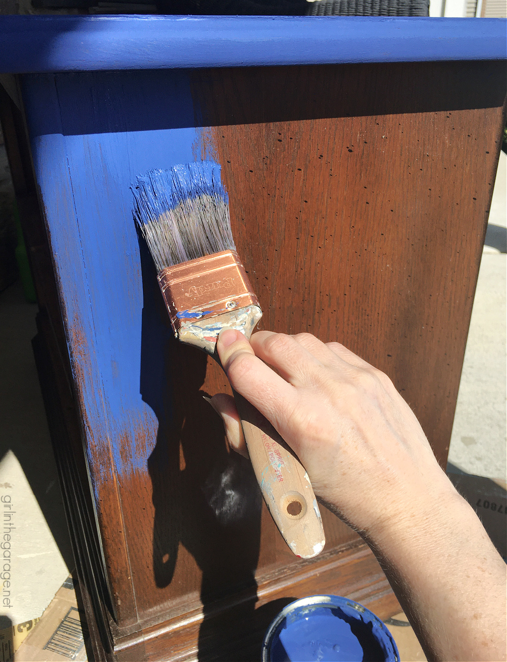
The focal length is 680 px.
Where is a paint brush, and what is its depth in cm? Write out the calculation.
Position in the image: (218, 306)
Edges: (165, 171), (310, 555)
Size in the image = √((310 - 165)² + (555 - 171)²) = 410 px
Physical size ≈ 21.6 cm
Depth = focal length · physical size / size in the image = 680 · 21.6 / 410 = 35.8 cm
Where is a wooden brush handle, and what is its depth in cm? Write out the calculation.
Position in the image: (267, 446)
Edges: (212, 317), (313, 555)
Size in the image = √((313 - 212)² + (555 - 317)²) = 259 px
Physical size ≈ 12.6 cm
Depth = focal length · physical size / size in the image = 680 · 12.6 / 259 = 33.1 cm
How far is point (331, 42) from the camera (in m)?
0.356
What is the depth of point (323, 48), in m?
0.356
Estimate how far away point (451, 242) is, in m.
0.471
